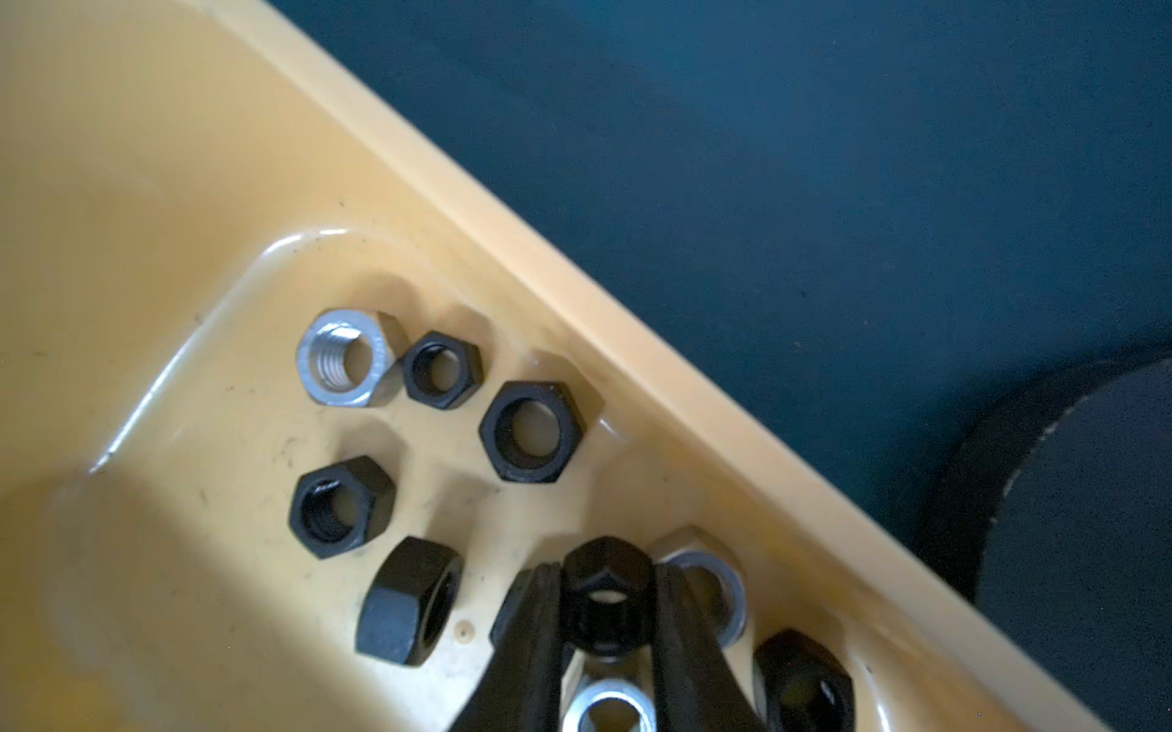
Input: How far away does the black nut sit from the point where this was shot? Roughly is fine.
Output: 0.08 metres
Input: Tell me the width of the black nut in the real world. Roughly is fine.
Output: 0.02 metres
